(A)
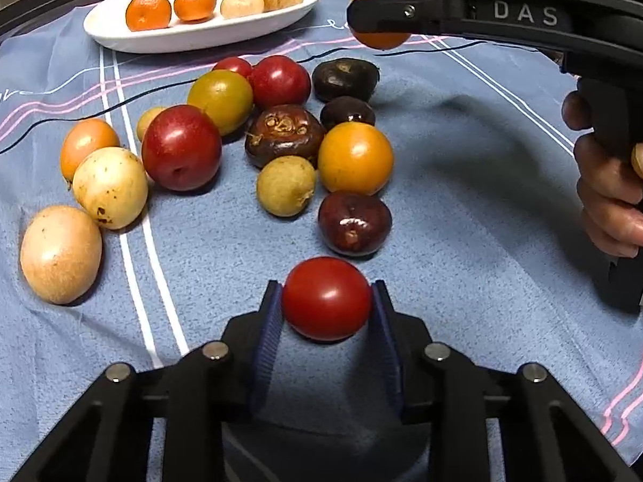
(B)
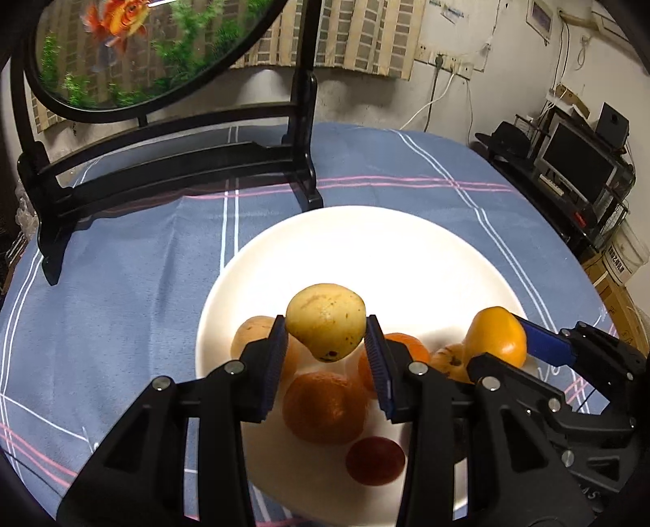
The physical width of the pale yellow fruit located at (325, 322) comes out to 3.7 centimetres.
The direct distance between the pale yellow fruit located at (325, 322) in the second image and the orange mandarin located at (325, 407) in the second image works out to 4.3 centimetres.
